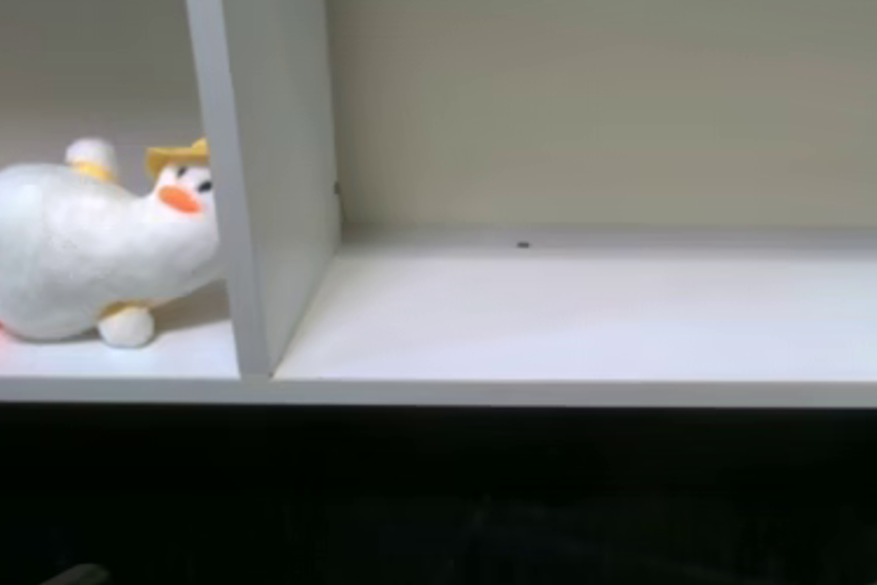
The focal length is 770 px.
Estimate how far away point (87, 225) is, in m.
0.32
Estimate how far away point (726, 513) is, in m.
0.37
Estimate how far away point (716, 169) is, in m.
0.46
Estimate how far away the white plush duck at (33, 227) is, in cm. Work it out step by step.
Real size: about 7.5 cm
Edge pixels: (33, 164), (33, 338)
Size in the image = 338 - 164 = 174 px
Depth = focal length * real size / size in the image = 770 * 7.5 / 174 = 33.2 cm
